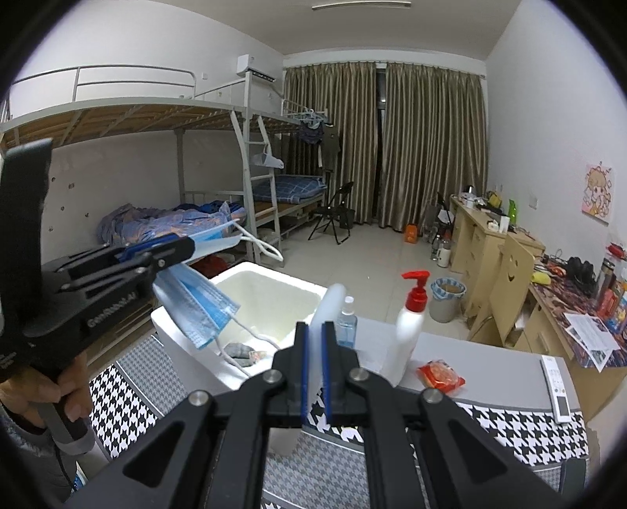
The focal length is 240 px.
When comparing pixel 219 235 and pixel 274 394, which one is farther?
pixel 219 235

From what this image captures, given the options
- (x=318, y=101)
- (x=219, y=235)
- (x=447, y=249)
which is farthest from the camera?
(x=318, y=101)

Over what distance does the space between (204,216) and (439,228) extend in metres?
2.702

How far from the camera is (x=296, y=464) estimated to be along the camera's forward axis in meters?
0.227

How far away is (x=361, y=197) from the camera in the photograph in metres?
3.682

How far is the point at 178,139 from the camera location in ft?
6.669

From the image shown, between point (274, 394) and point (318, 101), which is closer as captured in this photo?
point (274, 394)

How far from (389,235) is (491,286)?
81.80 inches

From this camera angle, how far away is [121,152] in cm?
148.6

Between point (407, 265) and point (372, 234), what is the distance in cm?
103.4

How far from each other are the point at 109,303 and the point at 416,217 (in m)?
3.877

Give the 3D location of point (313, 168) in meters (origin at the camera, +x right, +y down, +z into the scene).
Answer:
(-0.007, -1.621, 3.765)

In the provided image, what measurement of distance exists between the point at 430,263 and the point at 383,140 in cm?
205.8

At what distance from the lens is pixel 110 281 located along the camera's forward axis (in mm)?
95

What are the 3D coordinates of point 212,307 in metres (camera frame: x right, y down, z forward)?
(-0.083, 0.034, 0.184)

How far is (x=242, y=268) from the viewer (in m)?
0.356

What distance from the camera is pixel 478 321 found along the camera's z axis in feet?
4.105

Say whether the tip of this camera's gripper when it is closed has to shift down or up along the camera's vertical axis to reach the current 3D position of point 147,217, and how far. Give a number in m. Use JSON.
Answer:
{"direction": "up", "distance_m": 0.443}

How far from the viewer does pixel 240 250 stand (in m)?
2.478

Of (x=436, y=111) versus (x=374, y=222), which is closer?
(x=436, y=111)

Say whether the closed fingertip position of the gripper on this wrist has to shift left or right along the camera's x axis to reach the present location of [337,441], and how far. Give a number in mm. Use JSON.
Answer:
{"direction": "right", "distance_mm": 31}

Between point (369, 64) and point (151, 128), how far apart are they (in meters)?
3.245

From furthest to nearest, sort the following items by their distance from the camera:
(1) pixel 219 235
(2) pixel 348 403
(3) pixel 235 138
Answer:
(3) pixel 235 138, (1) pixel 219 235, (2) pixel 348 403

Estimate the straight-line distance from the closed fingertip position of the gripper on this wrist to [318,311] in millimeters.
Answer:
15

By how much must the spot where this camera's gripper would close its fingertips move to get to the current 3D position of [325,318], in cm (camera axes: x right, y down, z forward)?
(0.6, -0.7, 0.4)

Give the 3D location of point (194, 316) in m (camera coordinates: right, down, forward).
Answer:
(-0.090, 0.038, 0.164)

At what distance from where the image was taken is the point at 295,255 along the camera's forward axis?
2.648 m
